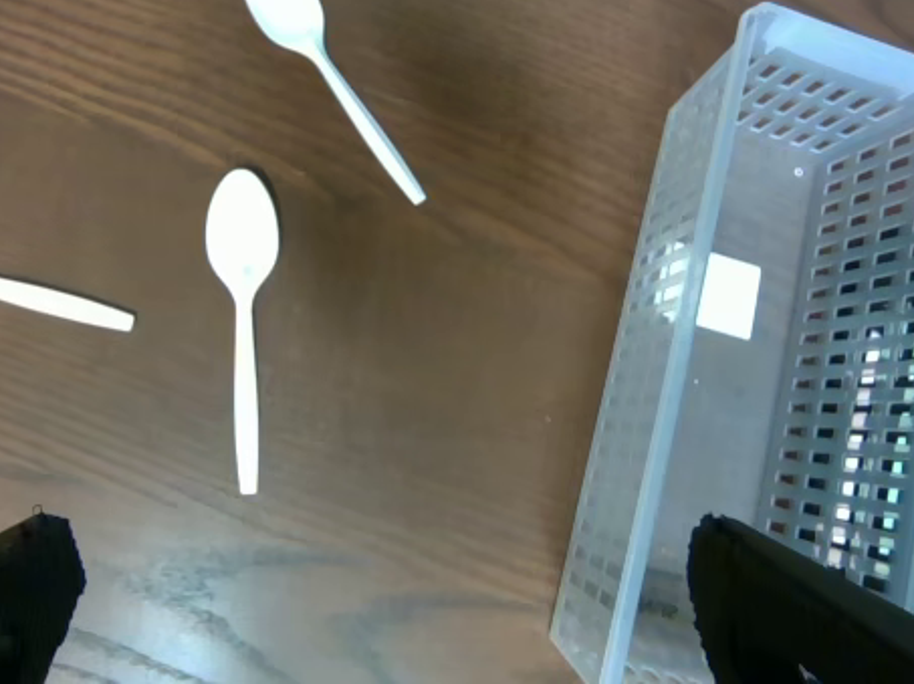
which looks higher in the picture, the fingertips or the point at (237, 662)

The fingertips are higher in the picture.

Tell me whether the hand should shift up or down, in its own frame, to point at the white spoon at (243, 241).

You'd move down.

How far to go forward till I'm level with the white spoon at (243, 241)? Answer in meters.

It's 0.262 meters.

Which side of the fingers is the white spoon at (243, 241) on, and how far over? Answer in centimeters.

About 7.1 centimeters to the left.

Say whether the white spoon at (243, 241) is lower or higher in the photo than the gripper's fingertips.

The white spoon at (243, 241) is higher in the photo.

